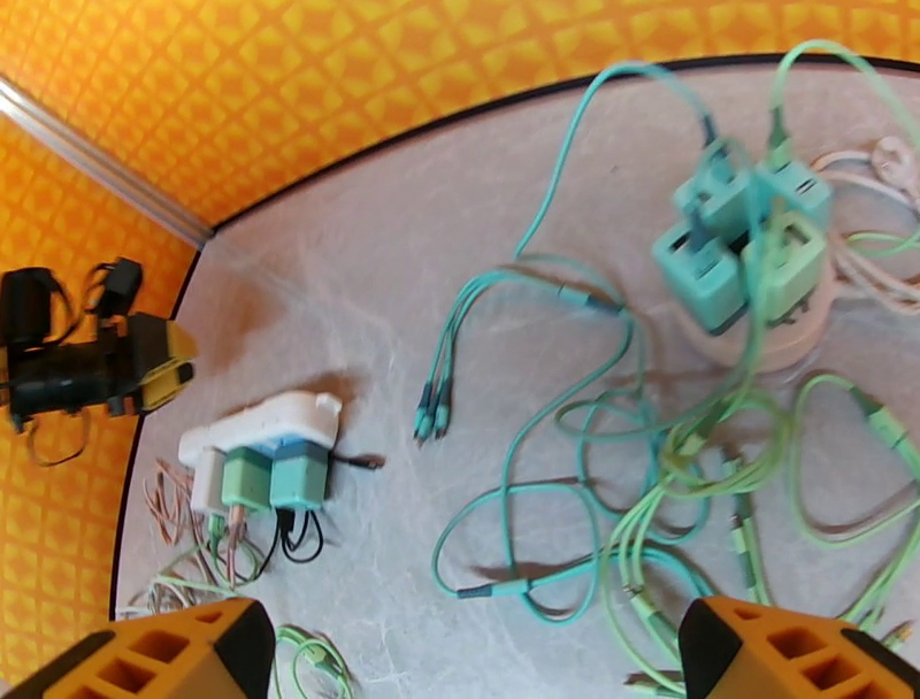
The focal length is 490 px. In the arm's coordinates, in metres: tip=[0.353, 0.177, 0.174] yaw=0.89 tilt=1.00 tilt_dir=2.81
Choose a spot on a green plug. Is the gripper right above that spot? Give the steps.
Green plug: pixel (246, 478)
Going straight down, the gripper lands at: (628, 592)
Offset right in the image ~ -0.274 m
Offset up in the image ~ 0.079 m
Image right, in the arm's axes = (cos(yaw), sin(yaw)) = (cos(0.89), sin(0.89)) = (0.629, 0.777)
Image up, in the arm's axes = (-sin(yaw), cos(yaw)) = (-0.777, 0.629)
Move = offset right * image right + offset up * image up = -0.274 * (0.629, 0.777) + 0.079 * (-0.777, 0.629) = (-0.234, -0.163) m
Target = tip + move = (0.353, 0.177) + (-0.234, -0.163) = (0.119, 0.014) m
Length of the move = sqrt((-0.234)**2 + (-0.163)**2) = 0.285 m
Lined up (within 0.02 m)? 0.285 >= 0.02, so no
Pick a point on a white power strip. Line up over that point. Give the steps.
White power strip: pixel (268, 424)
Going straight down, the gripper lands at: (628, 592)
Offset right in the image ~ -0.235 m
Offset up in the image ~ 0.114 m
Image right, in the arm's axes = (cos(yaw), sin(yaw)) = (cos(0.89), sin(0.89)) = (0.629, 0.777)
Image up, in the arm's axes = (-sin(yaw), cos(yaw)) = (-0.777, 0.629)
Move = offset right * image right + offset up * image up = -0.235 * (0.629, 0.777) + 0.114 * (-0.777, 0.629) = (-0.236, -0.111) m
Target = tip + move = (0.353, 0.177) + (-0.236, -0.111) = (0.117, 0.066) m
Length of the move = sqrt((-0.236)**2 + (-0.111)**2) = 0.261 m
Lined up to begin with (within 0.02 m)? 0.261 >= 0.02, so no
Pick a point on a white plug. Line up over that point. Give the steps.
White plug: pixel (207, 484)
Going straight down, the gripper lands at: (628, 592)
Offset right in the image ~ -0.317 m
Offset up in the image ~ 0.072 m
Image right, in the arm's axes = (cos(yaw), sin(yaw)) = (cos(0.89), sin(0.89)) = (0.629, 0.777)
Image up, in the arm's axes = (-sin(yaw), cos(yaw)) = (-0.777, 0.629)
Move = offset right * image right + offset up * image up = -0.317 * (0.629, 0.777) + 0.072 * (-0.777, 0.629) = (-0.255, -0.201) m
Target = tip + move = (0.353, 0.177) + (-0.255, -0.201) = (0.098, -0.024) m
Length of the move = sqrt((-0.255)**2 + (-0.201)**2) = 0.325 m
Lined up to begin with (within 0.02 m)? 0.325 >= 0.02, so no
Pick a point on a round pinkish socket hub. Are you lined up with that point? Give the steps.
Round pinkish socket hub: pixel (794, 336)
Going straight down, the gripper lands at: (628, 592)
Offset right in the image ~ 0.102 m
Offset up in the image ~ 0.108 m
Image right, in the arm's axes = (cos(yaw), sin(yaw)) = (cos(0.89), sin(0.89)) = (0.629, 0.777)
Image up, in the arm's axes = (-sin(yaw), cos(yaw)) = (-0.777, 0.629)
Move = offset right * image right + offset up * image up = 0.102 * (0.629, 0.777) + 0.108 * (-0.777, 0.629) = (-0.020, 0.147) m
Target = tip + move = (0.353, 0.177) + (-0.020, 0.147) = (0.333, 0.324) m
Length of the move = sqrt((-0.020)**2 + 0.147**2) = 0.148 m
Lined up (within 0.02 m)? 0.148 >= 0.02, so no
